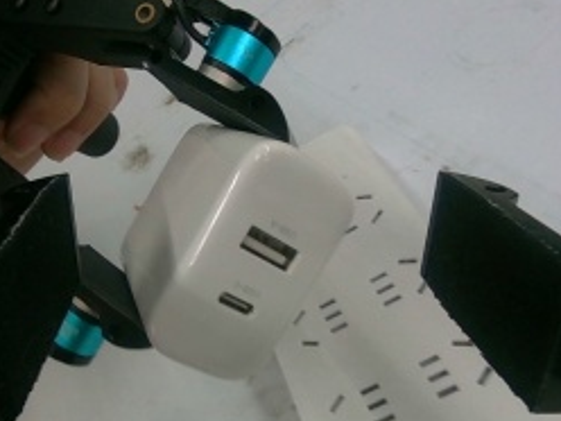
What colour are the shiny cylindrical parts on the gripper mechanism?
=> They are bright blue with black ends.
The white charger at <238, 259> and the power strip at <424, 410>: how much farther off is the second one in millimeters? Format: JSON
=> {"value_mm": 92}
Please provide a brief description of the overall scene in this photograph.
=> A charger with two USB ports is seen close up between the dark parts of a gripper, next to a power strip with many slots. Part of a person's hand is visible at the upper left. The items are set against a pale surface with a few dark marks.
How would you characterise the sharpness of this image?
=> The image is somewhat soft and lacks fine detail.
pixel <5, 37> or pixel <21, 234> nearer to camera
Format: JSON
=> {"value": "pixel <21, 234>"}
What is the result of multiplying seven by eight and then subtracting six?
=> Fifty
